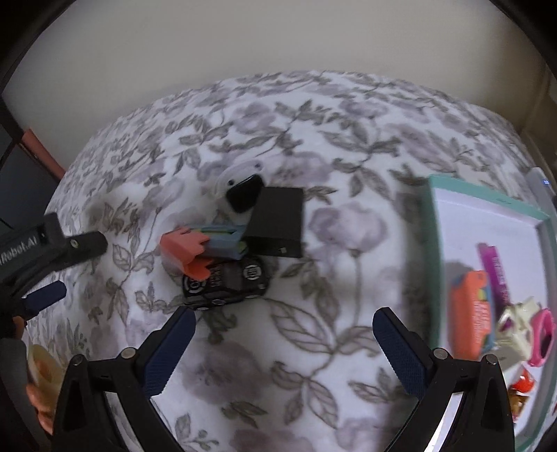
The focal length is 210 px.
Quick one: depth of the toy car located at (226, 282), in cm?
~14 centimetres

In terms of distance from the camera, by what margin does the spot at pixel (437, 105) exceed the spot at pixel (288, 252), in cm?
~7 centimetres

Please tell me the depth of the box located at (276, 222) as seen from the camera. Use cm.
~15 centimetres

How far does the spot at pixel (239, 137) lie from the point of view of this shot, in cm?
~24 centimetres

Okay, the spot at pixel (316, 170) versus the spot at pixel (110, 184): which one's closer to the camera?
the spot at pixel (316, 170)

